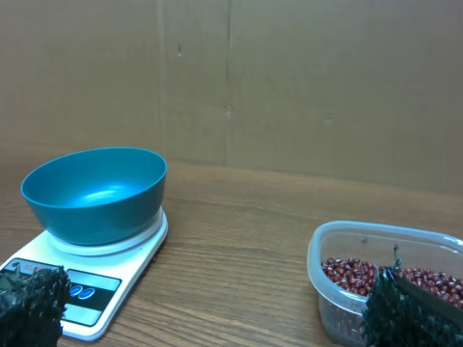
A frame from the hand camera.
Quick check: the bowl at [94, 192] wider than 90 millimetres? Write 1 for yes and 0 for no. 1
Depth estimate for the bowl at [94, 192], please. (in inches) 17.7
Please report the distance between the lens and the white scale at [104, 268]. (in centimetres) 34.2
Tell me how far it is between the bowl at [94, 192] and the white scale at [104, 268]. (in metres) 0.142
